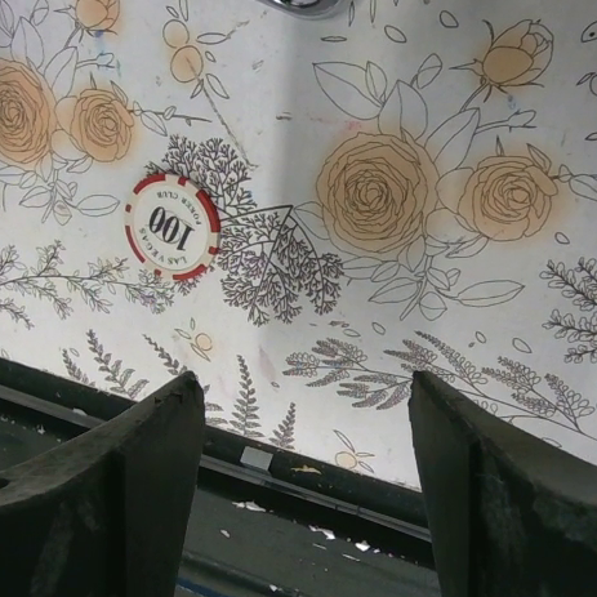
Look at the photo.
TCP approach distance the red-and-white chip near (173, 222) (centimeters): 7.9
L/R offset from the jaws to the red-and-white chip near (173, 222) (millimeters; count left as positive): 50
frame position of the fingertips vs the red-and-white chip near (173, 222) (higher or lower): lower
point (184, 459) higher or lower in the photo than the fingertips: lower
